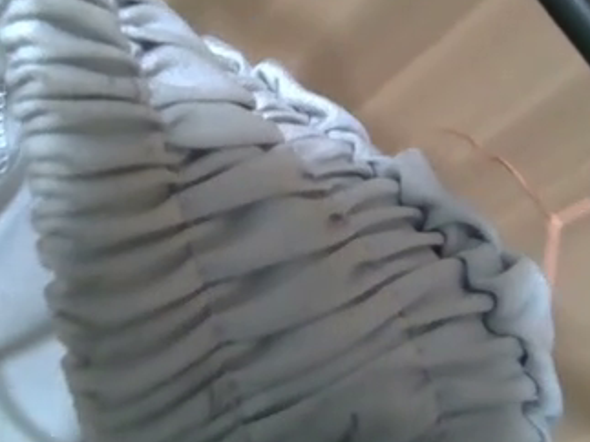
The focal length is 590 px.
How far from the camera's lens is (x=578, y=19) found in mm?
309

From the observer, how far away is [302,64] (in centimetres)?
60.3

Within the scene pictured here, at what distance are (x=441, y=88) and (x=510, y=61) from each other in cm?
6.5

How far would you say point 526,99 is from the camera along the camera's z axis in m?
0.542

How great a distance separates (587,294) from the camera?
0.616 m

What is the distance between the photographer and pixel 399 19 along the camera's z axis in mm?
548

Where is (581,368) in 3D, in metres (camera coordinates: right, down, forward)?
(0.321, 0.165, 0.663)

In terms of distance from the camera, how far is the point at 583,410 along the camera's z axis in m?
0.688

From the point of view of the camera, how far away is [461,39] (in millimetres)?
537

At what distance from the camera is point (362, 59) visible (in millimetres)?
577

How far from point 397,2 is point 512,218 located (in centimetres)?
24.1

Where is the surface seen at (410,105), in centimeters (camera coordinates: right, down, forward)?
(11.2, -11.2, 58.4)

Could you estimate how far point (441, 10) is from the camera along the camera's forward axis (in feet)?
1.741

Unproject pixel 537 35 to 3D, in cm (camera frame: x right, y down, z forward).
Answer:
(20.7, -15.8, 51.3)
